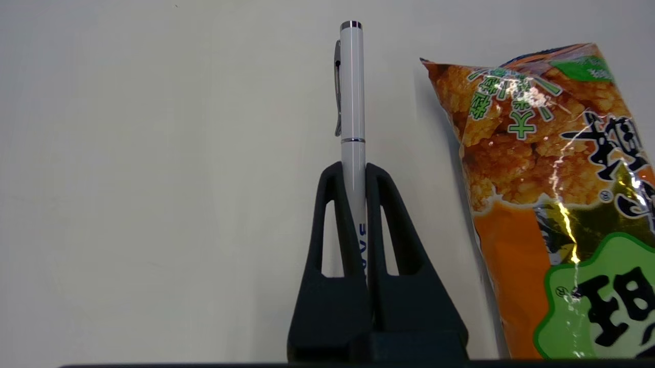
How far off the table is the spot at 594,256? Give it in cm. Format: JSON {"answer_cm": 4.8}
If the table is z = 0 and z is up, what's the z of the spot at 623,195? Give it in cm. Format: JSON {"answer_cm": 5.2}
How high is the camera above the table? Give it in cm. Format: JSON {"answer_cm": 18.1}
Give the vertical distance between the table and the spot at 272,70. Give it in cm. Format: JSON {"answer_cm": 0.0}
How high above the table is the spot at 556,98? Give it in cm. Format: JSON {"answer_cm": 5.3}
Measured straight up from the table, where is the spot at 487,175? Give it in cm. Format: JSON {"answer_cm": 3.3}
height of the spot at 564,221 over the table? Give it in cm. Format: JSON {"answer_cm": 4.7}
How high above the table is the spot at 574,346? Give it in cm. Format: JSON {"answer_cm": 4.1}
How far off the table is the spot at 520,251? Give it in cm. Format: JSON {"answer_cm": 3.6}
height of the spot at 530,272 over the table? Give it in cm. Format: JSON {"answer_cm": 3.7}
